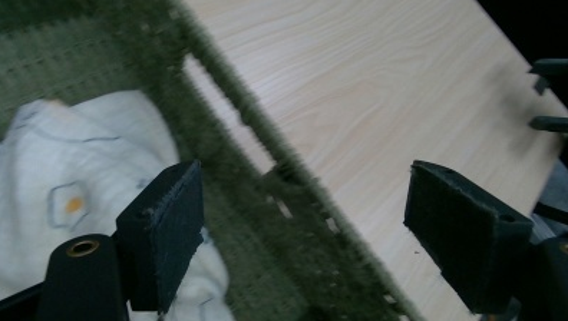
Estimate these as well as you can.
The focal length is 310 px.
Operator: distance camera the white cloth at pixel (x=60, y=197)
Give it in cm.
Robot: Roughly 16.9 centimetres.
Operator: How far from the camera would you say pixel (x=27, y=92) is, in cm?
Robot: Its depth is about 21.2 centimetres.
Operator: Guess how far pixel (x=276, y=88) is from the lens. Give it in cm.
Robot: It's 30.6 centimetres away.
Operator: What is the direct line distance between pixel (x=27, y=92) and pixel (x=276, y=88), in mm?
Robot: Estimated: 196 millimetres.
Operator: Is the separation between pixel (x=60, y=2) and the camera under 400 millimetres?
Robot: yes
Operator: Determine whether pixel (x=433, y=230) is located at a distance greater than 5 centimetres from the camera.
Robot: yes
